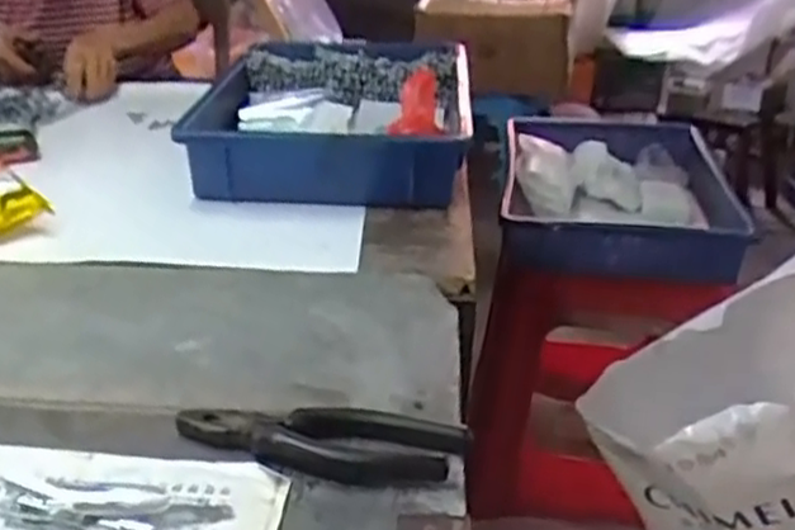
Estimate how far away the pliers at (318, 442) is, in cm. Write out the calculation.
Opposite edges: (175, 421), (466, 454)
Actual span across the line of sight ≈ 16.6 cm
Apparent span = sqrt((466 - 175)^2 + (454 - 421)^2) = 293 px
Focal length ≈ 860 px
Distance = focal length * actual span / apparent span = 860 * 16.6 / 293 = 48.7 cm
